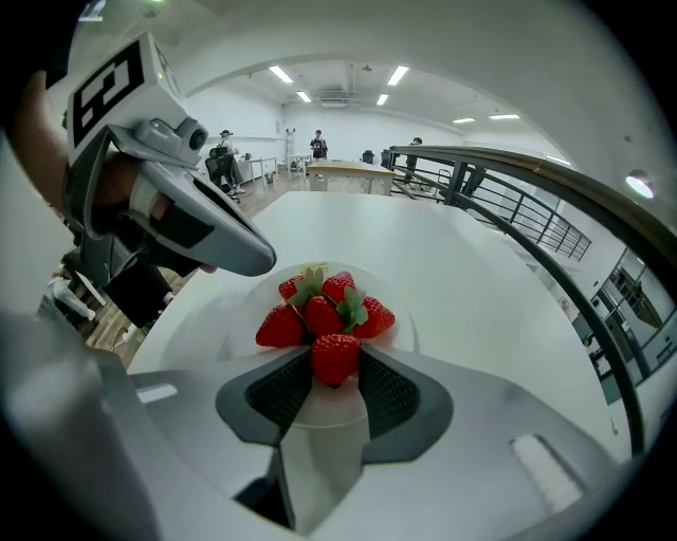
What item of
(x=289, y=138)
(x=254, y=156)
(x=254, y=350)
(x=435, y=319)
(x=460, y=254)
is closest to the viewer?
(x=254, y=350)

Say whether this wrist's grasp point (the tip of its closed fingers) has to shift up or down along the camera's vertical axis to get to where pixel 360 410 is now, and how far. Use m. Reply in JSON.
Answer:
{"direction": "down", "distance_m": 0.045}

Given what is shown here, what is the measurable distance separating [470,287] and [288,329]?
0.781ft

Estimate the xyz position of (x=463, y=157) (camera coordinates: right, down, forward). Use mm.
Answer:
(585, -503, 524)

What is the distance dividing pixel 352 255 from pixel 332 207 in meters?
0.205

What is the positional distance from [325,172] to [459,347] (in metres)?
1.559

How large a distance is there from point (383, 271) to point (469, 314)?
4.77 inches

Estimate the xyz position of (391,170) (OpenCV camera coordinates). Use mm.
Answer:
(720, -1257, 1815)

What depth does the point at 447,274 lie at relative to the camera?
0.205m

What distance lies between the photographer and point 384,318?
11.6cm

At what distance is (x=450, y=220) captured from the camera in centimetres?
36.9

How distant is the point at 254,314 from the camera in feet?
0.455

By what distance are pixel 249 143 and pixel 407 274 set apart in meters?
5.943

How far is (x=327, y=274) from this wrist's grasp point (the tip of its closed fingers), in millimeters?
78

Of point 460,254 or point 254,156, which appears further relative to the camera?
point 254,156

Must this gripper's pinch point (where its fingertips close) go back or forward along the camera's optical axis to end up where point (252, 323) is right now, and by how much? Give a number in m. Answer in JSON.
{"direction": "forward", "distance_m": 0.026}

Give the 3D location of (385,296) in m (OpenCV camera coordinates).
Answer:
(0.050, 0.030, 0.155)

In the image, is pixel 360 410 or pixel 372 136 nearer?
pixel 360 410

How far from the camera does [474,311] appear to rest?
0.508ft

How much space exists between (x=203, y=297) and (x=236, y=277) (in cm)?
4.8

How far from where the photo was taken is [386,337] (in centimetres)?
12.1

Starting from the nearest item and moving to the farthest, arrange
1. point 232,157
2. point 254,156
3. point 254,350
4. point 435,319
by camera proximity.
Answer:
point 254,350
point 435,319
point 232,157
point 254,156

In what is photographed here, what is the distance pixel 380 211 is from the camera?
1.234 ft

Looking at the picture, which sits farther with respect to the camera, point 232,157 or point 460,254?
point 232,157

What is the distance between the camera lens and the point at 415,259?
0.231 metres

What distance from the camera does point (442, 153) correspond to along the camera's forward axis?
688 millimetres

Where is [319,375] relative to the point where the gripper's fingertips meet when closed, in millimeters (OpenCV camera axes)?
(-3, 12, -23)
